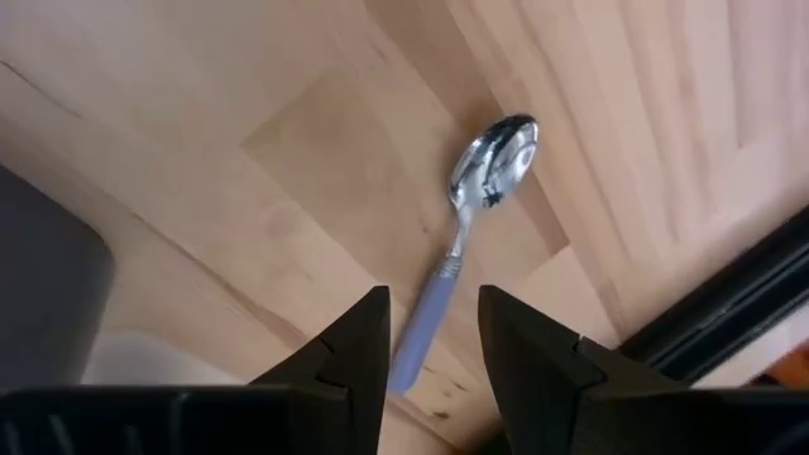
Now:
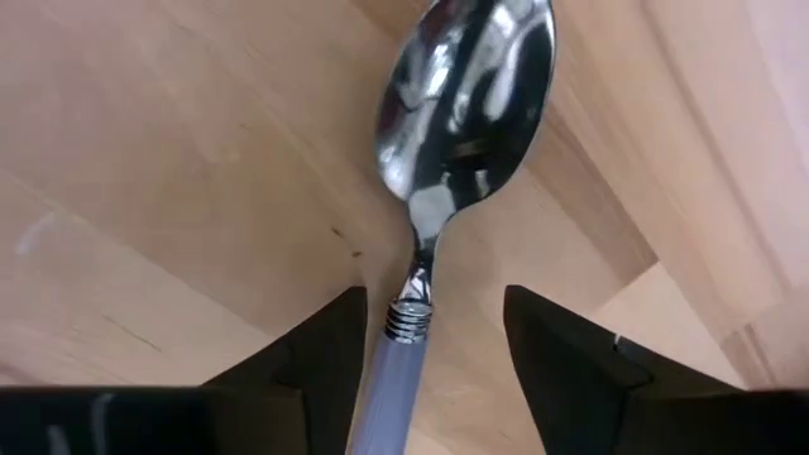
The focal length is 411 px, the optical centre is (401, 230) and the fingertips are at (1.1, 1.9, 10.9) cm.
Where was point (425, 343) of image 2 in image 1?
[455, 280]
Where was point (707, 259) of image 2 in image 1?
[592, 244]
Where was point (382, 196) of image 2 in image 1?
[449, 202]
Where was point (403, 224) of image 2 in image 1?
[454, 221]
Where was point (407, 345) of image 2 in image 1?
[445, 279]
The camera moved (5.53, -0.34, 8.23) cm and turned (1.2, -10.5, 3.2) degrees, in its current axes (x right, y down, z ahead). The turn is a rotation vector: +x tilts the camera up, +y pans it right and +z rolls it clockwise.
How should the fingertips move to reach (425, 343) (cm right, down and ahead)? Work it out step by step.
In image 1: (455, 280)
Lens distortion: small
Corrected for the turn = (455, 280) rotated by (-1.2, 10.5, -3.2) degrees = (538, 286)
Shift in x = 538 - 425 = 113 px
Pixels from centre = 538 - 401 = 137 px
Depth = (focal length · move right - pixels from centre · move ahead) / shift = (411 · 5.53 - 137 · 8.23) / 113 = (2272.83 - 1127.51) / 113 = 1145.32 / 113 = 10.1 cm
Right of the camera = (x - centre x) · depth / focal length = (425 - 401) · 10.1 / 411 = 0.6 cm
Down from the camera = (y - centre y) · depth / focal length = (343 - 230) · 10.1 / 411 = 2.8 cm
From the fingertips = (right, down, depth) - fingertips = (0.6, 2.8, 10.1) - (1.1, 1.9, 10.9) = (-0.5, 0.9, -0.8) cm
Between the fingers? yes
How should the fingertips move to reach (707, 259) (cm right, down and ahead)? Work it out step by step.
In image 1: (592, 244)
Lens distortion: small, but the point shifts too little to triangulate reliably
Depth ≈ 11.6 cm
Right of the camera ≈ 8.8 cm
Down from the camera ≈ 0.8 cm
From the fingertips = (right, down, depth) - fingertips = (8.8, 0.8, 11.6) - (1.1, 1.9, 10.9) = (7.7, -1.1, 0.7) cm
Between the fingers? no
